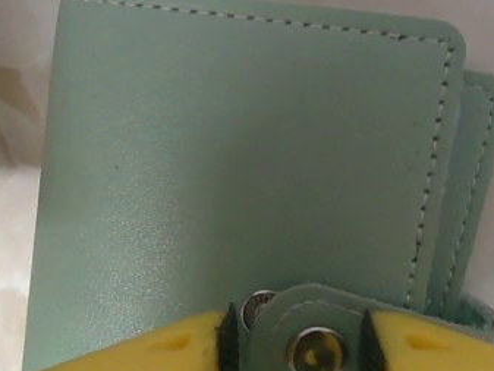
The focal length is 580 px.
(1) Say how far the tool tip is from the metal snap near (x=317, y=349). [centimetres] Digits only.
Solution: 0.3
(2) To line the hand up with the card holder near (x=245, y=145), how far left or right, and how far up or down in centimetres? Digits only. Positive means left and up.
Solution: 0.9, 2.7
(3) How far should the end effector advance along its axis to be level with the card holder near (x=245, y=145) in centimetres? Digits only.
Solution: 1.6
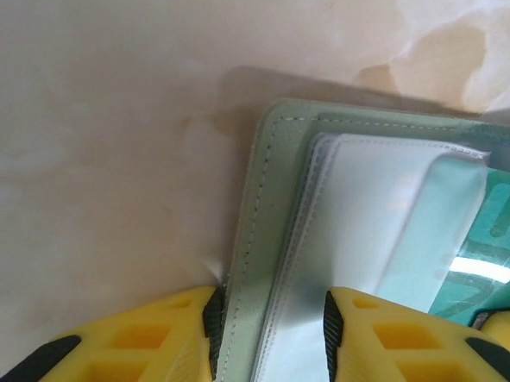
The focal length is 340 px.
(4) Say how far the tool tip is from the teal credit card near (x=501, y=267). [centimetres] Digits only.
Solution: 7.0
